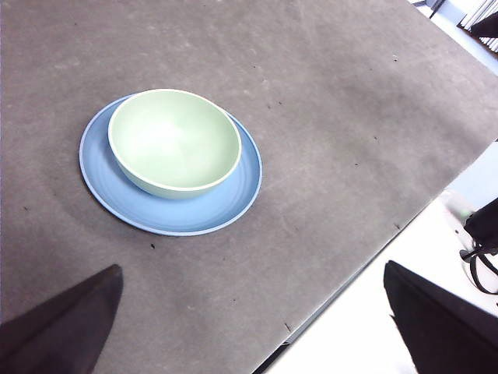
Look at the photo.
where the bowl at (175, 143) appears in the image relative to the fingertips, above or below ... above
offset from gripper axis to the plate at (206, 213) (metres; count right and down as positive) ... [-0.055, 0.094]
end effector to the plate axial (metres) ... 0.253
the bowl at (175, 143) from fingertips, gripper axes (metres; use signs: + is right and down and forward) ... [-0.100, 0.032, 0.328]
